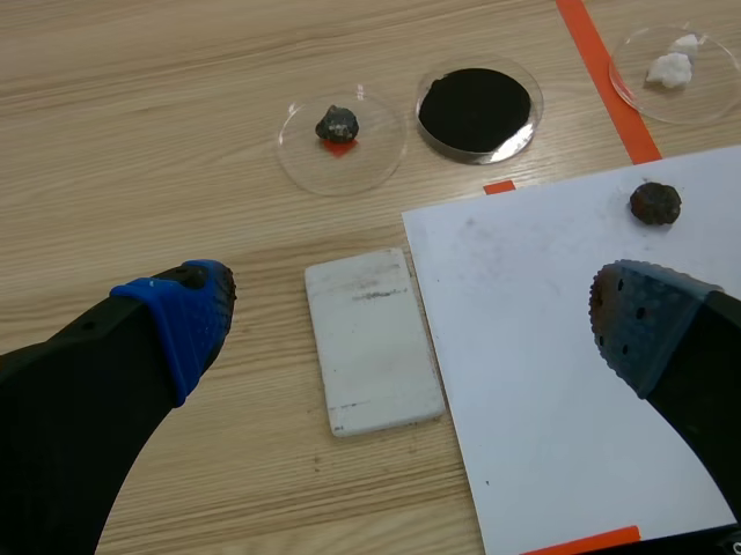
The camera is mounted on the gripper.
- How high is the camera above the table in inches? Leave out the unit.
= 10.3
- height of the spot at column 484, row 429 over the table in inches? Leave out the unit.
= 0.0
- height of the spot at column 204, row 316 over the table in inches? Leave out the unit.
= 6.8
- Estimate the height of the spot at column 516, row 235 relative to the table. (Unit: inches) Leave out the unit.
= 0.0
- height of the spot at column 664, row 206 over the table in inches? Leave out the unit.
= 0.6
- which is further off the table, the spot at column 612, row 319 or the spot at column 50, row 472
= spot at column 50, row 472
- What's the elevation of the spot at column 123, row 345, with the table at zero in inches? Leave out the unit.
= 7.5
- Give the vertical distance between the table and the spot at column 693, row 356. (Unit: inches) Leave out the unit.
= 7.2
